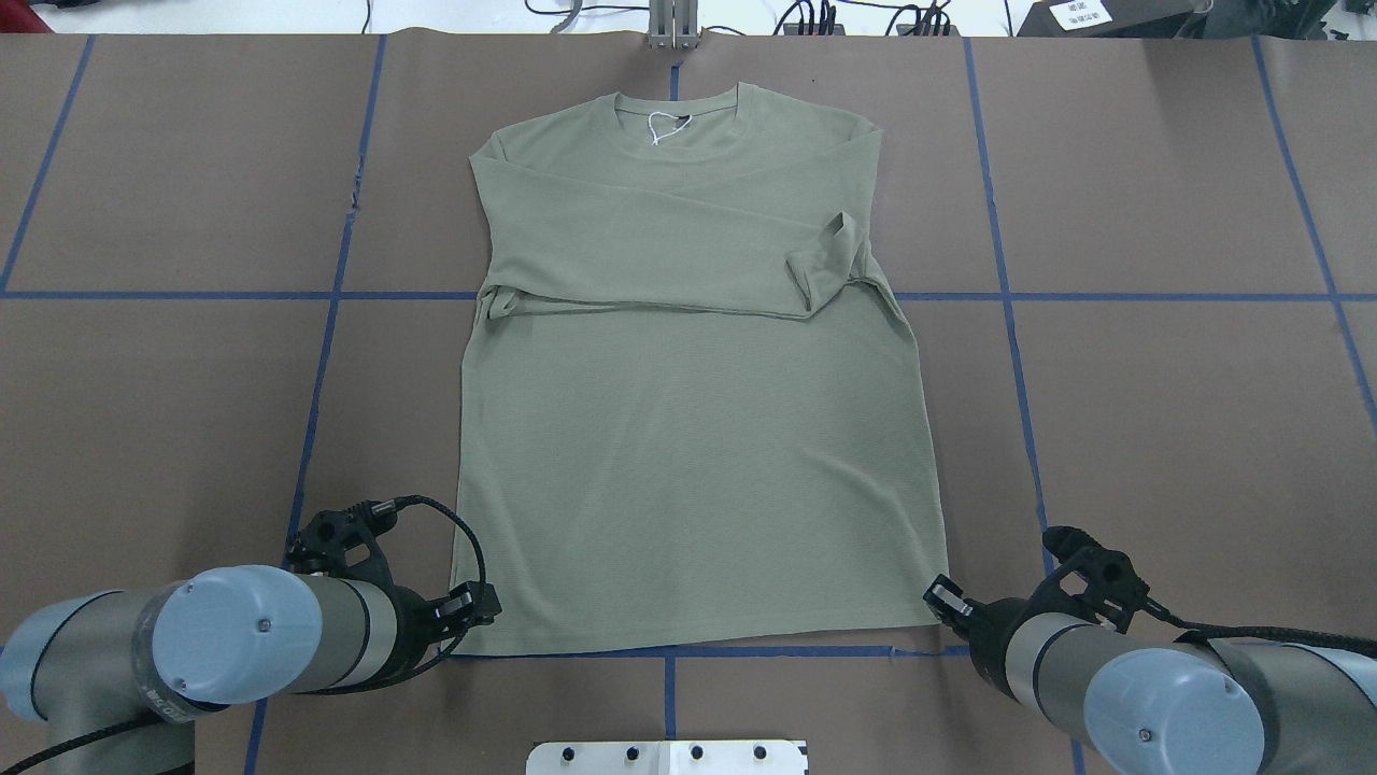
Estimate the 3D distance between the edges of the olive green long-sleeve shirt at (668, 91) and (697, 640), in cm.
69.3
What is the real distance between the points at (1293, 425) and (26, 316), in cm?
146.4
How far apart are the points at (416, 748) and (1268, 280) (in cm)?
109.7
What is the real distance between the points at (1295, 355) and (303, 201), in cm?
121.6
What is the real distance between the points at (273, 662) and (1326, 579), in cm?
97.7
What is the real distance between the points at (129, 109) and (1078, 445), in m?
1.253
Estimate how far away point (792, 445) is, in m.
0.833
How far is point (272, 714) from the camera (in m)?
0.735
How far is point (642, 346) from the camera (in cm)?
87.1
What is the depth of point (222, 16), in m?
1.189
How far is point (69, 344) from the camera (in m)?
0.863
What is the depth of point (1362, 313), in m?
0.900
